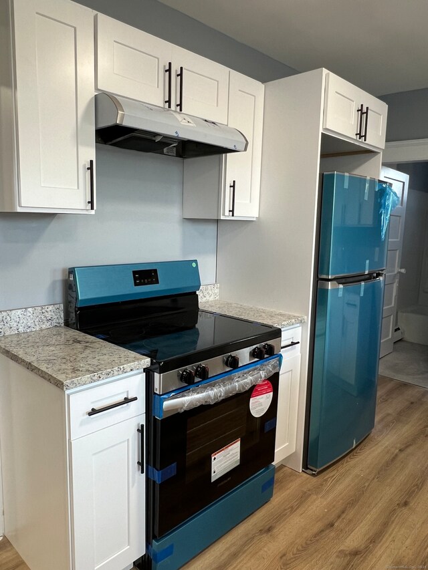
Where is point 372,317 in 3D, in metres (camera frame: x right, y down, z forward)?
(0.99, 0.20, 2.78)

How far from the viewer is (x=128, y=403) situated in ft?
5.39

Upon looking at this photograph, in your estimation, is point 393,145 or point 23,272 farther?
point 393,145

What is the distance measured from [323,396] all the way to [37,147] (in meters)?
1.91

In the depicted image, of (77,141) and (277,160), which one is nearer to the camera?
(77,141)

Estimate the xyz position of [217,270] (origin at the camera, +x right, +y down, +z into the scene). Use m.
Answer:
(0.02, -0.09, 2.93)

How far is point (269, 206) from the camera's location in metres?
2.58

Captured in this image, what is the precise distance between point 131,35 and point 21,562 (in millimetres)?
2265

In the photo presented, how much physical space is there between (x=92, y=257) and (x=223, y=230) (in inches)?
37.2

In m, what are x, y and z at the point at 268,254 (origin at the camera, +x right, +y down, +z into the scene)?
(0.32, -0.18, 2.61)

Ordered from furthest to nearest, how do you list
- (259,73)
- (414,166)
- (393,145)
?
(414,166) > (393,145) > (259,73)

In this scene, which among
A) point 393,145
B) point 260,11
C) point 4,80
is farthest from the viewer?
point 393,145

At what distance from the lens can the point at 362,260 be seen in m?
2.62

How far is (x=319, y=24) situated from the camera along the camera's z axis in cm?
260

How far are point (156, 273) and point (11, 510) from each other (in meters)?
1.27

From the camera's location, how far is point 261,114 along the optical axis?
8.40ft

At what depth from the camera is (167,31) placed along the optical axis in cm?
242

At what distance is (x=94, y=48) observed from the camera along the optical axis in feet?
5.78

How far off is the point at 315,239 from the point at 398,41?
145 cm

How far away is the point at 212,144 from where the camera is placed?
2.05m

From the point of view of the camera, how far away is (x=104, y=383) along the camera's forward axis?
155cm

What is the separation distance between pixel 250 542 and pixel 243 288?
54.2 inches

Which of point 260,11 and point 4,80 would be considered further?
point 260,11
